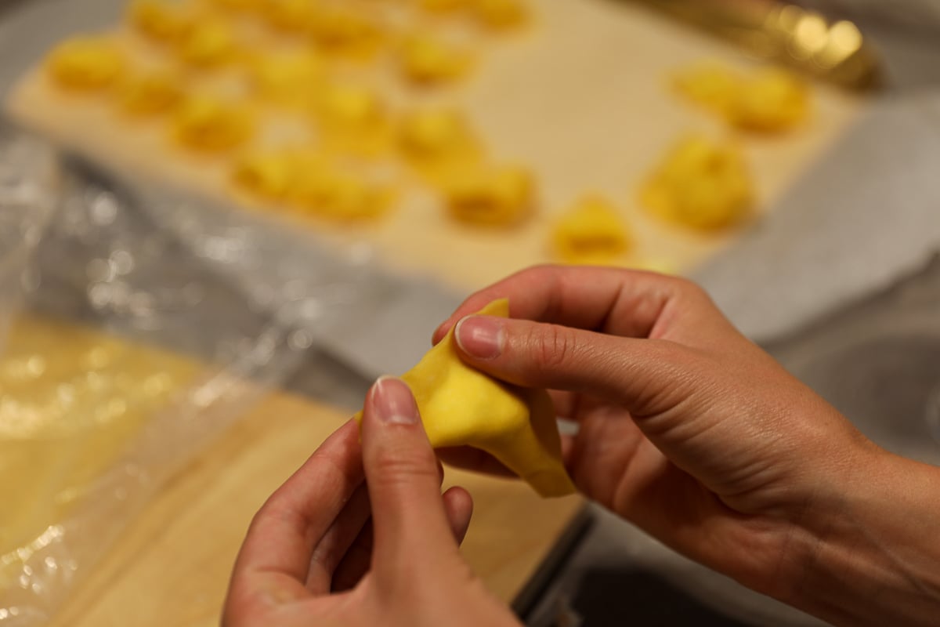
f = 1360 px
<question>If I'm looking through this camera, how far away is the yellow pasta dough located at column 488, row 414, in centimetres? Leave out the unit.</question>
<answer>37.2</answer>
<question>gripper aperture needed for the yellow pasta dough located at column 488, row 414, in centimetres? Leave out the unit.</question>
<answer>5.4</answer>
